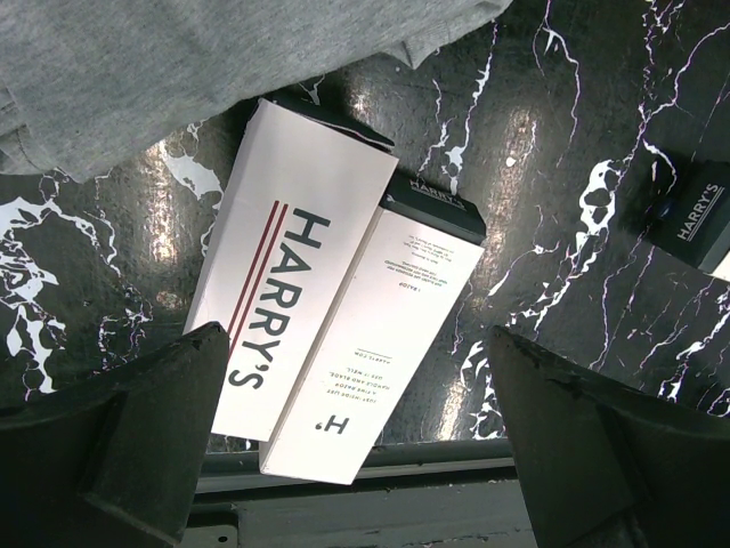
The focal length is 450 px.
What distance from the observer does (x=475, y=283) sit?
0.853 feet

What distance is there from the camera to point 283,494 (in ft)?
1.007

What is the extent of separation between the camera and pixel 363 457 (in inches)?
10.12

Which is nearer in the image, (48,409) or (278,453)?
(48,409)

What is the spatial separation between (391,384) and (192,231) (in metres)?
0.127

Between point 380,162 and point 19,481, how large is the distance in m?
0.153

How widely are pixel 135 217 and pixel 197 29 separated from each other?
0.094 metres

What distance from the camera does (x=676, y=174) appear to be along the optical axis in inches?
10.03

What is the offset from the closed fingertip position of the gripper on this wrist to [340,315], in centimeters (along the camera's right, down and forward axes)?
(-1.0, -0.2, 6.1)

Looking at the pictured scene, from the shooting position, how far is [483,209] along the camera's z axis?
0.788ft

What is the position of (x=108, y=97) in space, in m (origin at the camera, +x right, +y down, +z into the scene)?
(-0.090, -0.063, 0.154)

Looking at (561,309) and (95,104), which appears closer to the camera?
(95,104)

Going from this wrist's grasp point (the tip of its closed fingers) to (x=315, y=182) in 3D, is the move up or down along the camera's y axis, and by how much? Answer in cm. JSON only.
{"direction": "up", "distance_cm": 5.8}

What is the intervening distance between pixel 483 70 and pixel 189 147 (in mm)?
140

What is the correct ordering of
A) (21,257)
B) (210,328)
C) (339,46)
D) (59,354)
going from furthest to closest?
1. (59,354)
2. (21,257)
3. (339,46)
4. (210,328)

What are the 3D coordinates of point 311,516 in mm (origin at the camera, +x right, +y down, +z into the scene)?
(-39, 171, 318)

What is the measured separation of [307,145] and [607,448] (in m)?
0.142

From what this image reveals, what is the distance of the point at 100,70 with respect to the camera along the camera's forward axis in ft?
0.508

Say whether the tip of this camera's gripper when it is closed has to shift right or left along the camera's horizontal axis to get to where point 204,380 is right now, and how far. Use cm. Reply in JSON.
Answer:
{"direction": "left", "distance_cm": 4.4}

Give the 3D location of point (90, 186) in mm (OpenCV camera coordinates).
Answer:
(-123, -41, 197)

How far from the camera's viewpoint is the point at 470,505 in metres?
0.347

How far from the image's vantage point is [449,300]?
21.9 centimetres

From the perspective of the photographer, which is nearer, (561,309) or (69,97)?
(69,97)

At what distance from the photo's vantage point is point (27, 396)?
23.5 centimetres

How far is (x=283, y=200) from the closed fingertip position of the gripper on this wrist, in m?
0.068

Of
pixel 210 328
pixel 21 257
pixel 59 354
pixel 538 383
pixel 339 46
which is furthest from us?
pixel 59 354

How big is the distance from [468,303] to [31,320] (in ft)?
0.759
